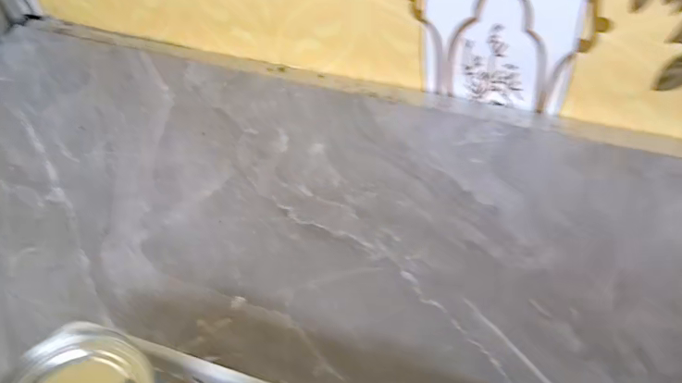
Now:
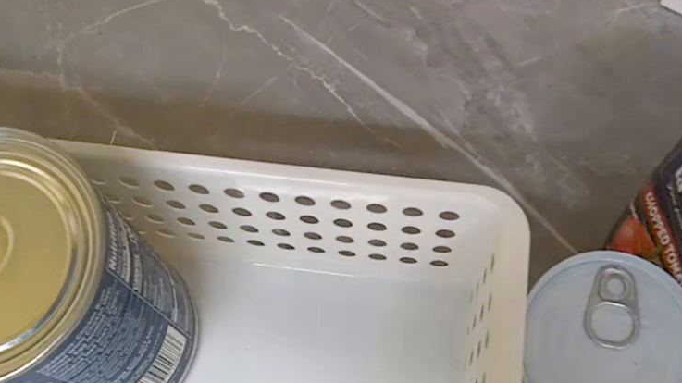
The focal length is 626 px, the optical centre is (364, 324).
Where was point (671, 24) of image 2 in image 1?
out of view
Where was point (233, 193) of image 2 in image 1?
out of view
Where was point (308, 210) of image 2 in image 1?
out of view
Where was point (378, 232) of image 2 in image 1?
out of view
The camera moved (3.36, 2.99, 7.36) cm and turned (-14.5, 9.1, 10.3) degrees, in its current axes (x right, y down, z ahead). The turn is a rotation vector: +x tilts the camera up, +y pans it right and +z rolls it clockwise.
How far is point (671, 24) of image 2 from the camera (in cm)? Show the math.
In image 1: out of view, so can't triangulate
Depth by eye ≈ 35.4 cm
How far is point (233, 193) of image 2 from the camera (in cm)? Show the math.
In image 1: out of view, so can't triangulate
Depth by eye ≈ 25.8 cm
